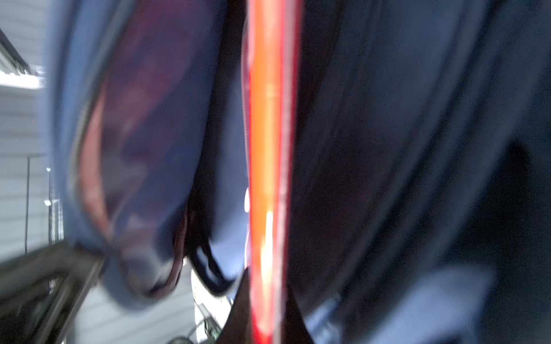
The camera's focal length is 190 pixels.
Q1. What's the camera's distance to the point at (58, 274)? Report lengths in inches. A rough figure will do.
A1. 3

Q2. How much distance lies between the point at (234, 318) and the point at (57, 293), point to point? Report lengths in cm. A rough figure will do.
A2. 8

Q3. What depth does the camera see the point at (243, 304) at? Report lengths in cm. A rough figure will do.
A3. 7

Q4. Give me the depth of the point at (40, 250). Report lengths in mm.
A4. 81

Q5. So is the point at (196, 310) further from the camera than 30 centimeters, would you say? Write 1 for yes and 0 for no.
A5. 1

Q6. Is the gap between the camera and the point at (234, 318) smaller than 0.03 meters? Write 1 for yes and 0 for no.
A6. 0

